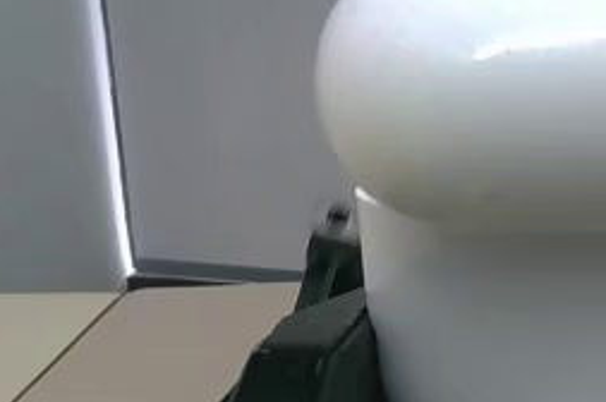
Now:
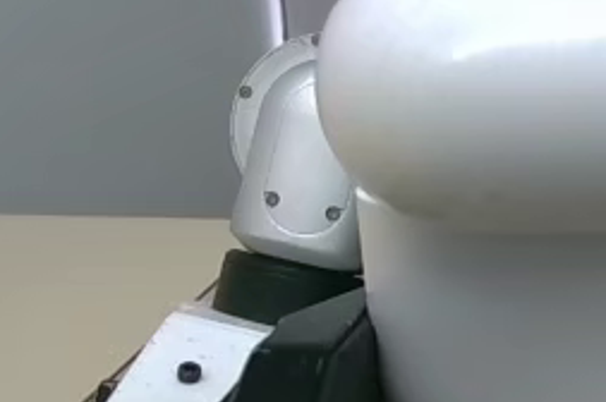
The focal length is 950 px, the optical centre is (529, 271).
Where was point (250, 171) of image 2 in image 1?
moved
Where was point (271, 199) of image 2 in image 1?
moved
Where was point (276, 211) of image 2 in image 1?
moved
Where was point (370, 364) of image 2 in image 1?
on the gripper
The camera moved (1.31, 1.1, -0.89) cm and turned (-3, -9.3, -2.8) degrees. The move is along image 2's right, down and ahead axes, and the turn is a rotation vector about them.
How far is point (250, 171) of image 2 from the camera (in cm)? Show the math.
Same point in image 1: it moved, so can't triangulate
Estimated depth ≈ 26.8 cm
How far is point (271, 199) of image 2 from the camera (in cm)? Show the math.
Same point in image 1: it moved, so can't triangulate
Estimated depth ≈ 26.0 cm
